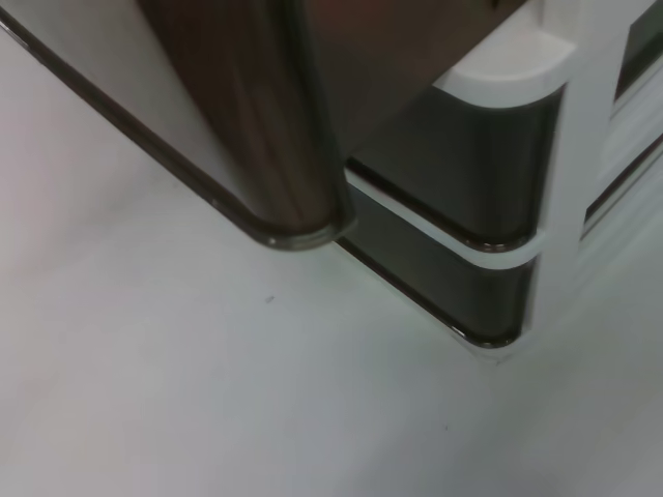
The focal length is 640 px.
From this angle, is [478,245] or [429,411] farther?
[429,411]

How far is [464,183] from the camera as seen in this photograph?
0.734 ft

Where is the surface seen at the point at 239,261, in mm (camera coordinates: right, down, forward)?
(-45, 11, 384)

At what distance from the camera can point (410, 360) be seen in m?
0.347

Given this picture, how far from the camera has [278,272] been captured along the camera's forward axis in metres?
0.378

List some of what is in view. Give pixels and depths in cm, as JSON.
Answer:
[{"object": "bare table", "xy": [208, 393], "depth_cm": 35.7}, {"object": "open drawer", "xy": [270, 145], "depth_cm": 13.4}]

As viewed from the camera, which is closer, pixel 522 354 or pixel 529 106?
pixel 529 106

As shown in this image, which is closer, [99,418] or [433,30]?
[433,30]

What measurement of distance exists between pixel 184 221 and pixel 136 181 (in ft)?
0.157

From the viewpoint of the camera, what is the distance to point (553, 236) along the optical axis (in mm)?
253

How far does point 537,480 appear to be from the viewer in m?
0.316

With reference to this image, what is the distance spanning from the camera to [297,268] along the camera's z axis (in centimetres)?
37.7

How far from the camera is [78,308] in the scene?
0.389 metres

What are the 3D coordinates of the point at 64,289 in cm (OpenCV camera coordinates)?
(-15.3, 2.9, 39.6)

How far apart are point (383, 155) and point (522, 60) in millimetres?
88

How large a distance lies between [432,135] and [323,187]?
0.080 meters

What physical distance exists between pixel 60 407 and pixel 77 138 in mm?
184

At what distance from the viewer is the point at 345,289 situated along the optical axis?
36.7cm
